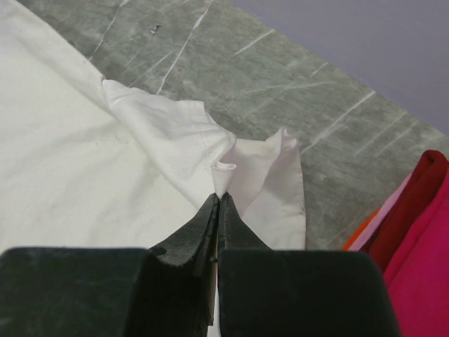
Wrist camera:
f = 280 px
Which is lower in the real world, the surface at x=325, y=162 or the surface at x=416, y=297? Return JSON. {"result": "surface at x=325, y=162"}
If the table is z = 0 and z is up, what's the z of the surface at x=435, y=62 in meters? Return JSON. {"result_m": 0.066}
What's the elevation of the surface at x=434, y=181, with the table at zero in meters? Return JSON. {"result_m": 0.080}
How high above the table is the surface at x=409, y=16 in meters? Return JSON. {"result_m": 0.092}
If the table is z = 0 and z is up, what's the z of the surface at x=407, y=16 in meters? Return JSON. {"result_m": 0.092}
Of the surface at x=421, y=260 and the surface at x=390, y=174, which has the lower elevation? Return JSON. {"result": "surface at x=390, y=174"}
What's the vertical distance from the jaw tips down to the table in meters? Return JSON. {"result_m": 0.161}
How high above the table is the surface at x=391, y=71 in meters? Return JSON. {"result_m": 0.034}
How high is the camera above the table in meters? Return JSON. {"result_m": 0.311}
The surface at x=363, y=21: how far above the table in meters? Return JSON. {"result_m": 0.066}
